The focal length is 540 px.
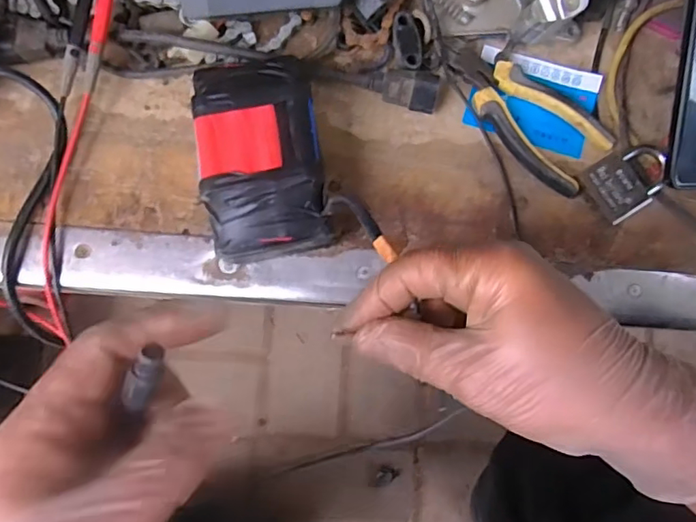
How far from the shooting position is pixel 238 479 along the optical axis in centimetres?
65.9

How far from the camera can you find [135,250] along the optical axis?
405mm

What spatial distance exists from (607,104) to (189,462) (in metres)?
0.387

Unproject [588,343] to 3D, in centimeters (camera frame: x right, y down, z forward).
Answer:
(9.1, 3.1, 19.7)

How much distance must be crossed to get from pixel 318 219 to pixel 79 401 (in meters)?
0.181

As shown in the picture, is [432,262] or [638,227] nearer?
[432,262]

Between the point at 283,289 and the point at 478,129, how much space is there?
7.50 inches

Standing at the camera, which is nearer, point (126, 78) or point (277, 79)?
point (277, 79)

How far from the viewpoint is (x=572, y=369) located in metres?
0.195

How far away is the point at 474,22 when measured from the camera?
16.49 inches

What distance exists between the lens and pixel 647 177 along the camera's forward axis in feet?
1.322

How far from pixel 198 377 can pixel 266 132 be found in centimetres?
41.1

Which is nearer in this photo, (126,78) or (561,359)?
(561,359)

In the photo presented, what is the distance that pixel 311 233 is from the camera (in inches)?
13.86

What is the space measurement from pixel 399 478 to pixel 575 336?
0.529 m

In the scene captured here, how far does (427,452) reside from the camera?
2.242 feet

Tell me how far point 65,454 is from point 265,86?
0.244 metres

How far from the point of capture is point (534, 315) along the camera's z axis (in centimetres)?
19.9

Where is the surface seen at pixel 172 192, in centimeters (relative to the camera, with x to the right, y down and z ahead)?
(-12.5, -5.0, 41.1)

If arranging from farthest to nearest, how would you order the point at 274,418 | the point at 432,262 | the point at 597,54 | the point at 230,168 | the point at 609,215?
the point at 274,418, the point at 597,54, the point at 609,215, the point at 230,168, the point at 432,262

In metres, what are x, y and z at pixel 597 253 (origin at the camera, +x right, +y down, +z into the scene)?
(0.190, -0.006, 0.395)

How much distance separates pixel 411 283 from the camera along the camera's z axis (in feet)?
0.741

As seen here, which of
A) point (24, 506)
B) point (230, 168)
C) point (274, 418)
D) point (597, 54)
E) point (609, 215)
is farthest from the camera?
point (274, 418)
